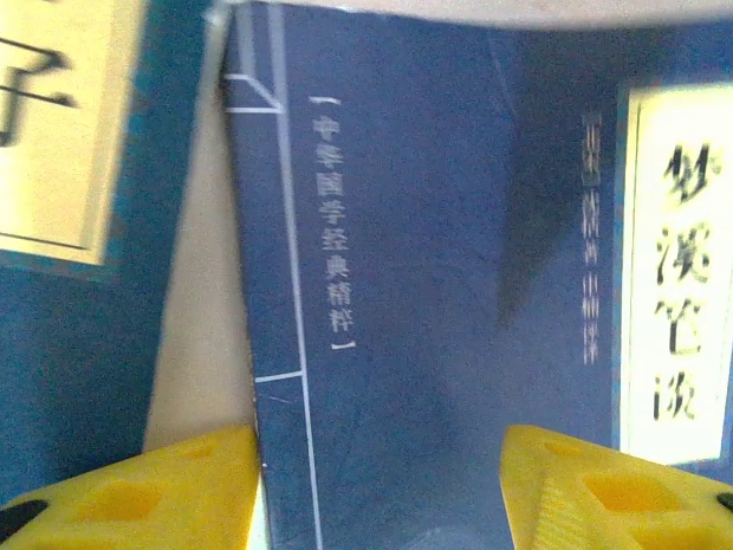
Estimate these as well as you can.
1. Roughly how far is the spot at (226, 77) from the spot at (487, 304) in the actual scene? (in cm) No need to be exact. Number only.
7
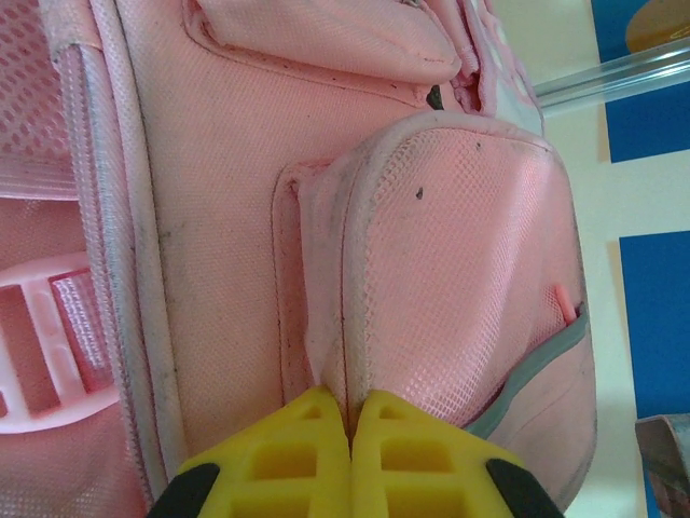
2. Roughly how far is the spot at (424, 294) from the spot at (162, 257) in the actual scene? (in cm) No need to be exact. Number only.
6
